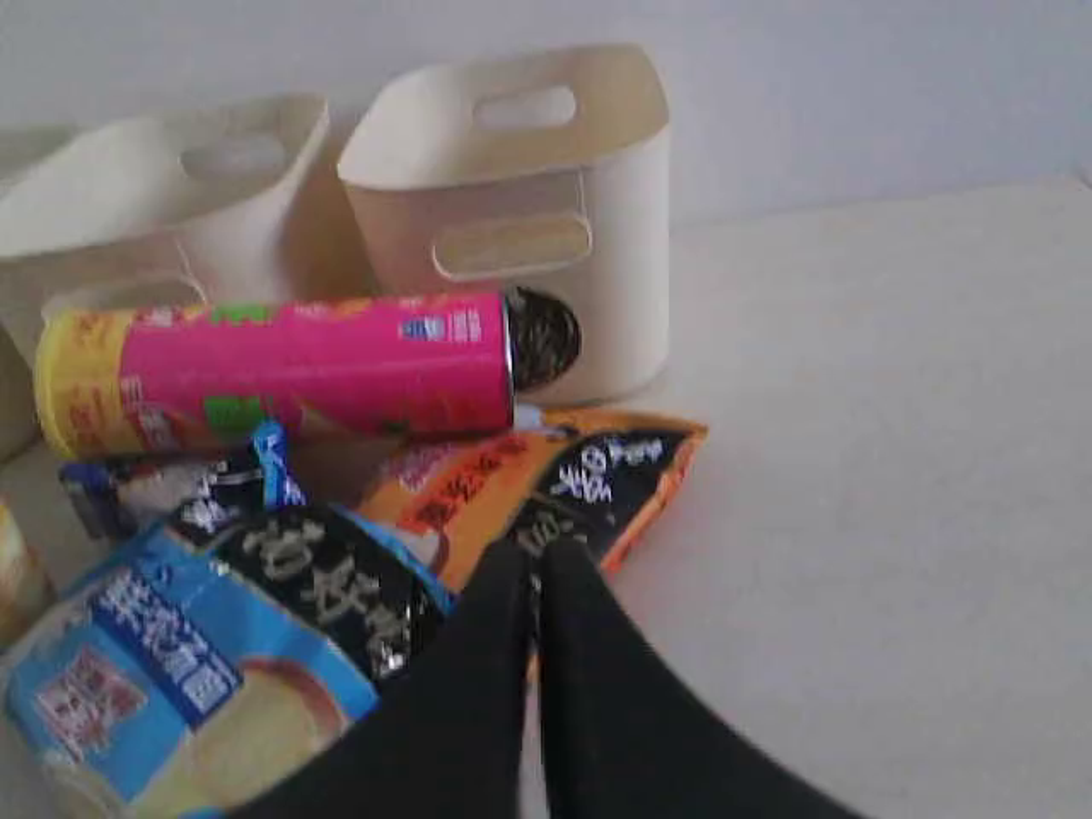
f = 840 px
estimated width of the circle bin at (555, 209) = 15.8 cm
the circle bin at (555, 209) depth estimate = 40.3 cm
